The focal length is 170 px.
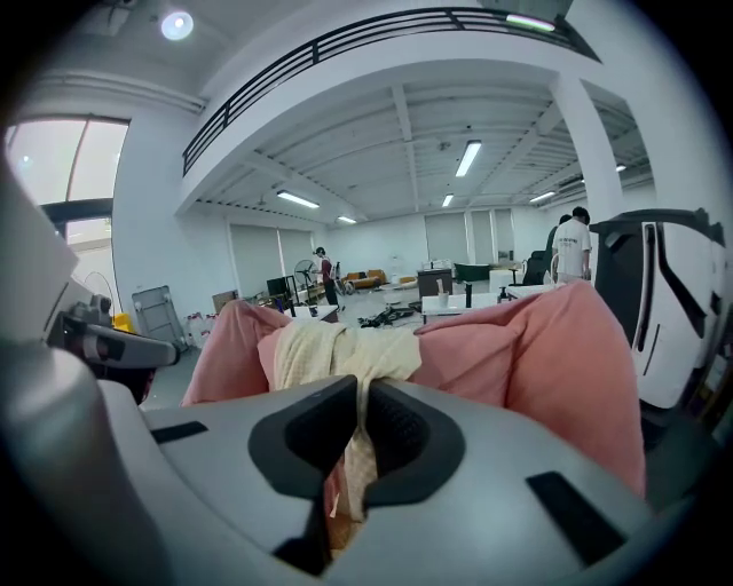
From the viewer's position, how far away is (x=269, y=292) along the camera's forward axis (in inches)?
160.02

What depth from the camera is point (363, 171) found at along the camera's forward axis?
291.9 centimetres

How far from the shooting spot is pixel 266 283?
4.347 m

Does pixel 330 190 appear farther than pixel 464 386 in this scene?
Yes

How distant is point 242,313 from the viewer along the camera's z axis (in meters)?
0.296

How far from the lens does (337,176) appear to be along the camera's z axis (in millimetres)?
3025

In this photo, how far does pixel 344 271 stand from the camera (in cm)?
642.7

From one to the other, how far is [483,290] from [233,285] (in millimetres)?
6199

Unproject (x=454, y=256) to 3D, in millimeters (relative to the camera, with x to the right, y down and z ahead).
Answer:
(2836, -1080, 5160)

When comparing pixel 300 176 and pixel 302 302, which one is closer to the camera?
pixel 300 176

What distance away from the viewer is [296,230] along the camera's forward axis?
549.9 cm

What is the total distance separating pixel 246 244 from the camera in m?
3.758

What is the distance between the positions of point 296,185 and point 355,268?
3.673 meters

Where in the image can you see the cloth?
(343, 350)

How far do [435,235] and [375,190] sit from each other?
8.026 ft

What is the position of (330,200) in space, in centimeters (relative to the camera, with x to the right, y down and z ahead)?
(-91.2, -231.6, 412.9)

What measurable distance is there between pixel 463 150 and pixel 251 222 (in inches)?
191.26

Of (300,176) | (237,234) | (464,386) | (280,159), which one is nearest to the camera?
(464,386)
